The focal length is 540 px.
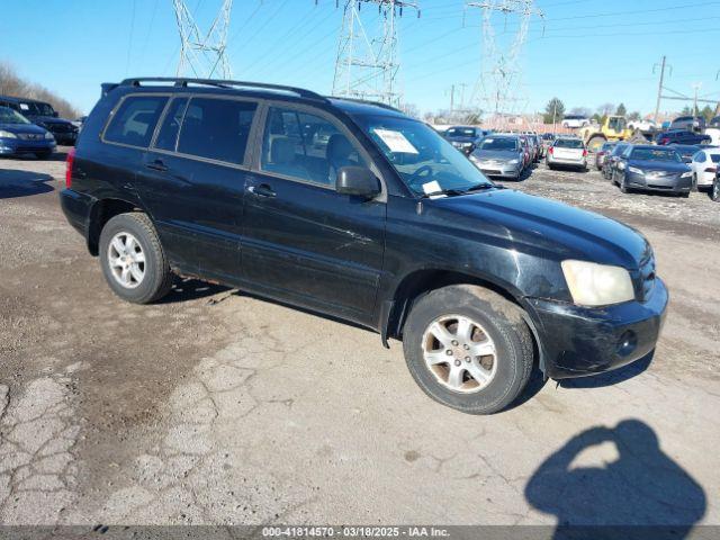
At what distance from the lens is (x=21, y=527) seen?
7.59ft

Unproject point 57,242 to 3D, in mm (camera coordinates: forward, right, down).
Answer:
(6973, -3880, -354)

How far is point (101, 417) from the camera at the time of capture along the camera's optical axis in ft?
10.3

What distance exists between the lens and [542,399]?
362 centimetres

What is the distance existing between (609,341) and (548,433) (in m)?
0.66

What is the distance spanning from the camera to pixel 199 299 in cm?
511

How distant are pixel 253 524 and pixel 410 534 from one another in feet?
2.28

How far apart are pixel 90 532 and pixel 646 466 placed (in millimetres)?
2795

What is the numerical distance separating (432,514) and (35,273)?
4.99 m

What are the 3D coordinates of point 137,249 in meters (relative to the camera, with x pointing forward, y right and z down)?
(4.75, -1.94, -0.18)

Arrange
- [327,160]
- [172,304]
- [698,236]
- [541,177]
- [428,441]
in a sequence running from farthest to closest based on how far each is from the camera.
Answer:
[541,177] → [698,236] → [172,304] → [327,160] → [428,441]

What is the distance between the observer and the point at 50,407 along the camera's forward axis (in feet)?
10.6

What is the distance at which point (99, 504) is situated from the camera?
247cm

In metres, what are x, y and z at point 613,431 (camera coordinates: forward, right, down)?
(3.28, 1.53, 0.98)

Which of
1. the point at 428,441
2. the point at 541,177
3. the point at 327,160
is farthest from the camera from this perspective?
the point at 541,177

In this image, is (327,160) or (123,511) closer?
(123,511)

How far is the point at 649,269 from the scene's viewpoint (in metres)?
3.58

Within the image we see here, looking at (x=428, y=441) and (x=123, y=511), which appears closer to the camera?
(x=123, y=511)

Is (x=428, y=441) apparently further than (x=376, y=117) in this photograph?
No

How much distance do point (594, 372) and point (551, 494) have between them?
0.82 m

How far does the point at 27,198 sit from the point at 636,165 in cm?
1544

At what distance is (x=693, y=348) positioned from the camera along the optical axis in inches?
183

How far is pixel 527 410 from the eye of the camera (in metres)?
3.48
